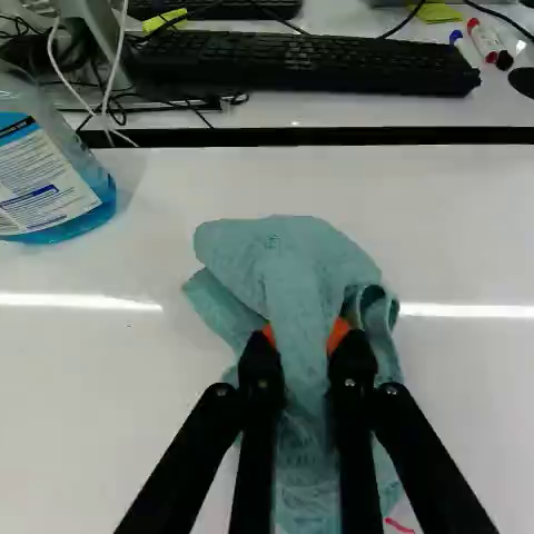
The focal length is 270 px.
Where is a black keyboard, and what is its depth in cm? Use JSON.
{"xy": [233, 60], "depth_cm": 32.9}
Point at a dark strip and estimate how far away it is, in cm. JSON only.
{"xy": [480, 134], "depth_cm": 32.5}
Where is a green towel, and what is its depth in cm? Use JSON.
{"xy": [292, 273], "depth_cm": 12.7}
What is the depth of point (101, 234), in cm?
25.9
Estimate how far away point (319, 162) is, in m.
0.302
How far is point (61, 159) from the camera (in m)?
0.206
